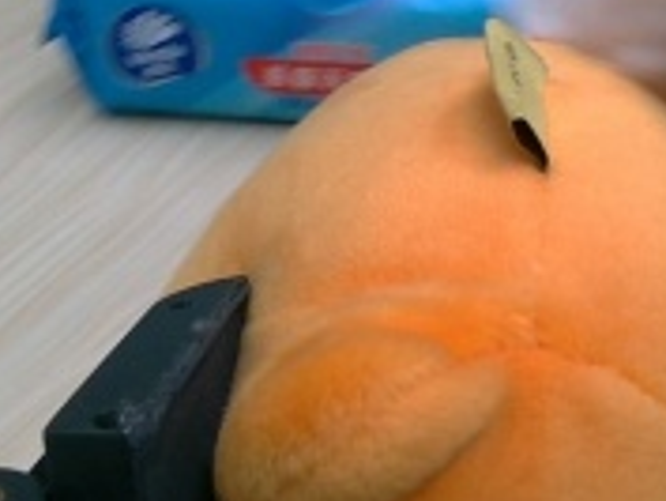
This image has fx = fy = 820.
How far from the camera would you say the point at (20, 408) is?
0.216 m
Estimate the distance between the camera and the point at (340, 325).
0.079 m
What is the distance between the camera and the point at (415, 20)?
0.265 m
